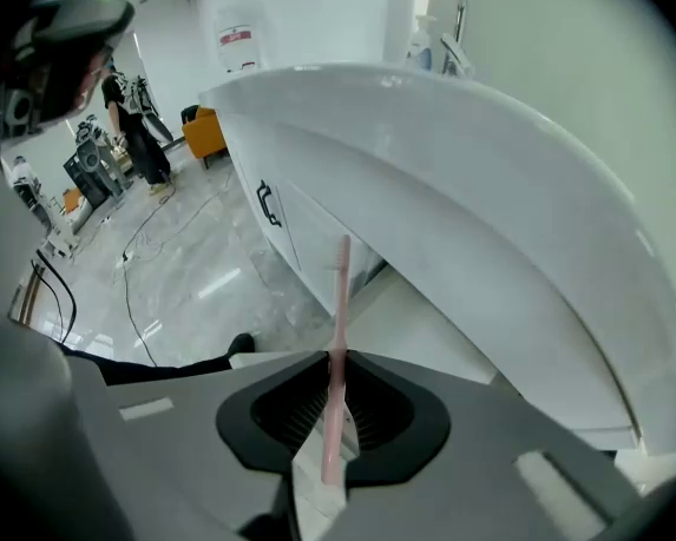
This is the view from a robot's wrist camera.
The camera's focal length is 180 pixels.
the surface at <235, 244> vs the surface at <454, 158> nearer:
the surface at <454, 158>
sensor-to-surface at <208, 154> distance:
1.545 m
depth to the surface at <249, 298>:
0.844 m
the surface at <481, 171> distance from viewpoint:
0.058 m
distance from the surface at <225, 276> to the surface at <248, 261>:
0.154 m
